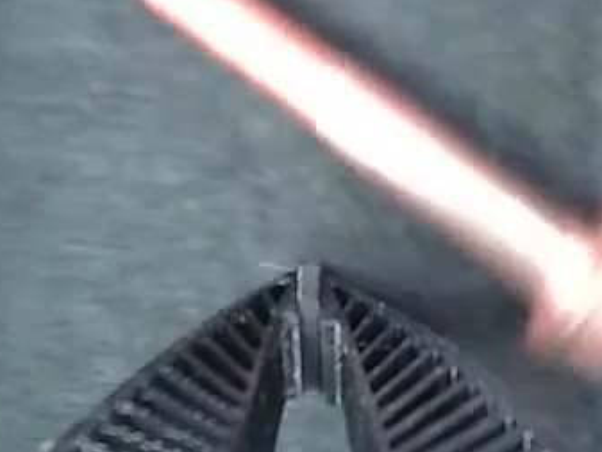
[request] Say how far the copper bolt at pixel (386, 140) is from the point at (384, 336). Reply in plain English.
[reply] The estimated distance from the point at (384, 336) to the copper bolt at pixel (386, 140) is 2.9 cm.
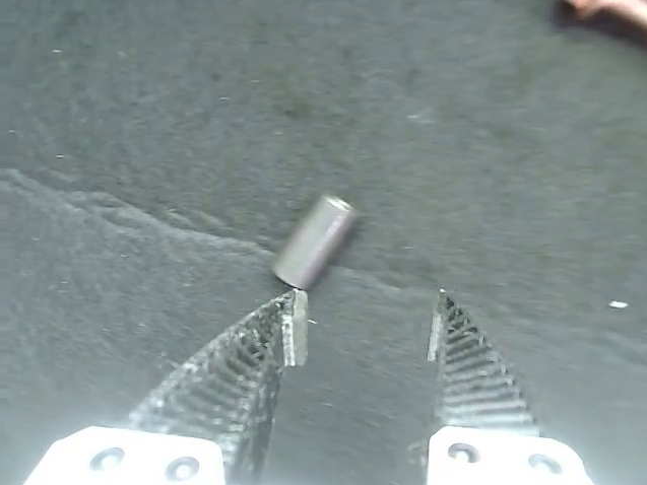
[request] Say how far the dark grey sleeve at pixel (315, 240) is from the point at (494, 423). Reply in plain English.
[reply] The estimated distance from the point at (494, 423) to the dark grey sleeve at pixel (315, 240) is 12.0 cm.
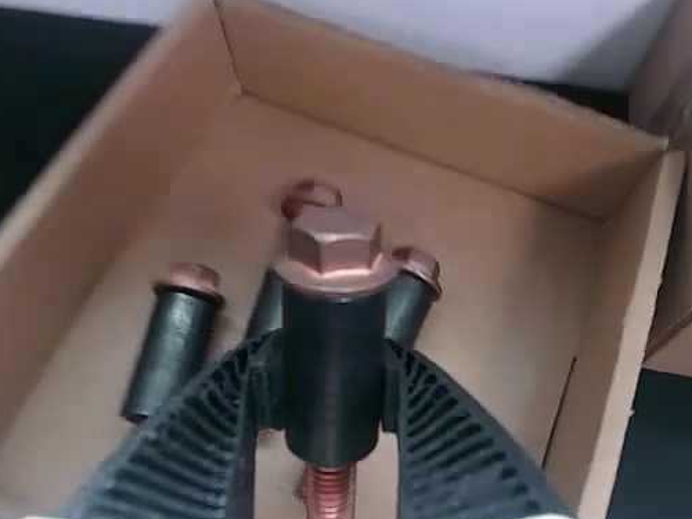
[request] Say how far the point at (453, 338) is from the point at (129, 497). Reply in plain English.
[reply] The estimated distance from the point at (129, 497) to the point at (453, 338) is 13.5 cm.
